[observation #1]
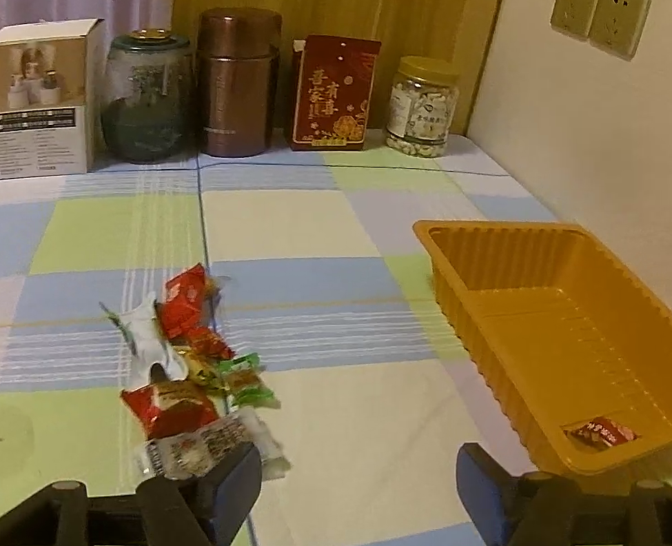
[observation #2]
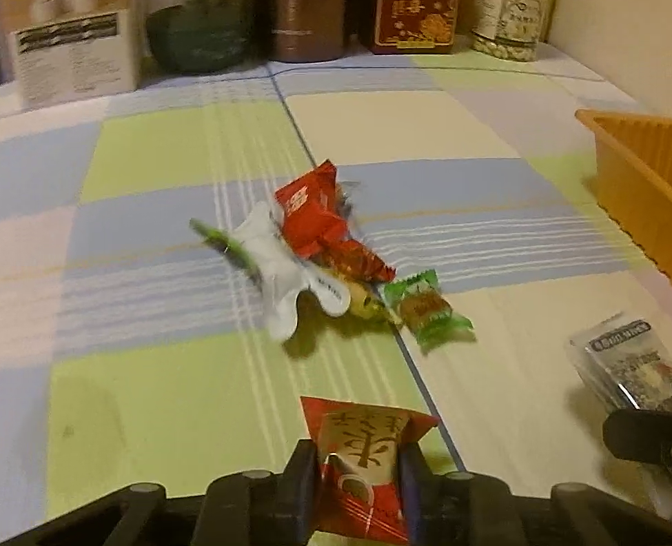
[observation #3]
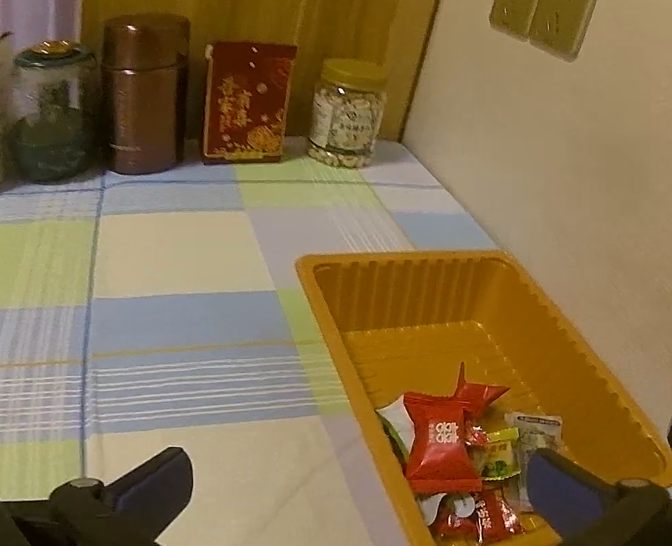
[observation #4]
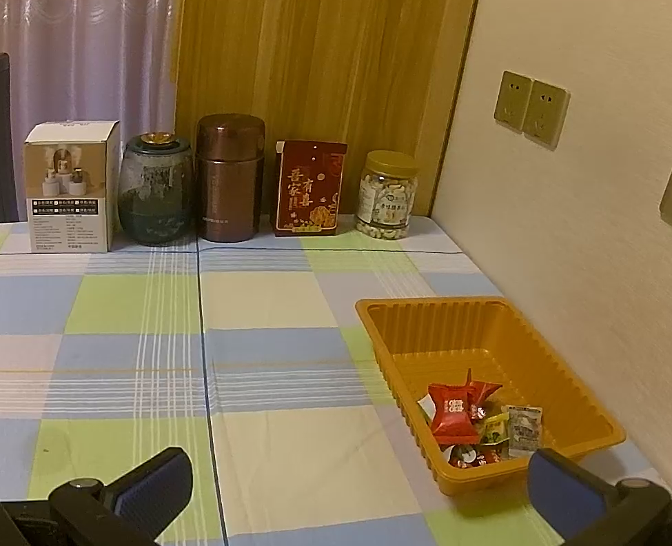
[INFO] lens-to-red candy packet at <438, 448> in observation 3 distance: 29.6 cm
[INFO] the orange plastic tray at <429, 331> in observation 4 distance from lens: 62.7 cm
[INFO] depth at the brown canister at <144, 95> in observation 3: 56.9 cm
